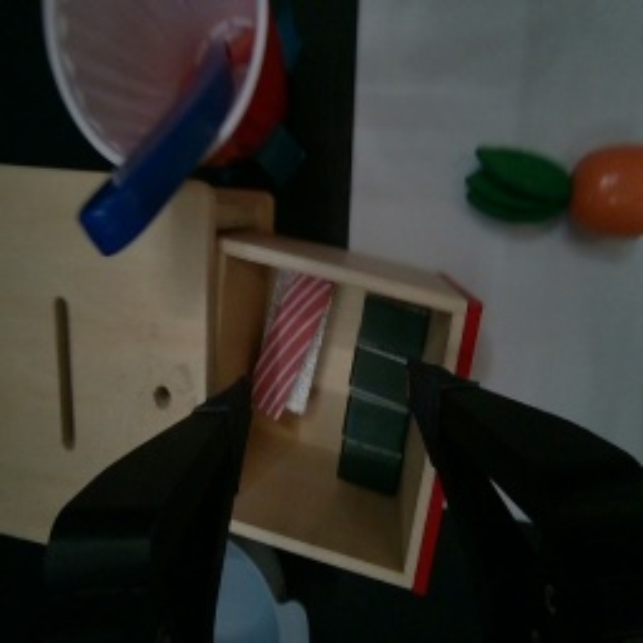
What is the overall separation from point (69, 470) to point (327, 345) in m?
0.188

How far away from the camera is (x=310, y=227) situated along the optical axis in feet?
1.049

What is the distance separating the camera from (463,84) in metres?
0.289

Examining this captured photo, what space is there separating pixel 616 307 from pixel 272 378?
0.260 m

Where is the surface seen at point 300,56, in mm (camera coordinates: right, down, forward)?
(-18, -157, 305)

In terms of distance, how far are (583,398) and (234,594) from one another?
32.2 cm

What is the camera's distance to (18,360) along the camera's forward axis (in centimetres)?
23.7

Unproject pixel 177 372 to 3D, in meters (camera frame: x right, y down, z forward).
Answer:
(-0.083, 0.021, 0.223)

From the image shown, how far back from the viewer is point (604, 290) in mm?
292

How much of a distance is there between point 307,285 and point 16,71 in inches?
12.24

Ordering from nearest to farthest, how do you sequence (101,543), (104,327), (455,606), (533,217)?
(101,543) → (104,327) → (533,217) → (455,606)

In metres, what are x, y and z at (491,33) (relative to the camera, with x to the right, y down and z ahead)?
(0.121, -0.157, 0.281)

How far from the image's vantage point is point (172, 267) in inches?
8.44

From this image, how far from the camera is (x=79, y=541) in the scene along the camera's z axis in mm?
69

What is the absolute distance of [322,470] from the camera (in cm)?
29.8

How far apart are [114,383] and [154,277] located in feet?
0.183

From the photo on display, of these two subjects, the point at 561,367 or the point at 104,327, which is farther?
the point at 561,367

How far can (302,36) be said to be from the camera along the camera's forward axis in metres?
0.303

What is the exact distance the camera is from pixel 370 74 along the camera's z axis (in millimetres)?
298

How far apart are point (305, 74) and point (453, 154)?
0.405 feet

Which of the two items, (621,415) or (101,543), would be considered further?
(621,415)

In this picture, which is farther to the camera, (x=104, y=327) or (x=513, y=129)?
(x=513, y=129)

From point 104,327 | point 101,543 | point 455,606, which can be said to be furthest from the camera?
point 455,606
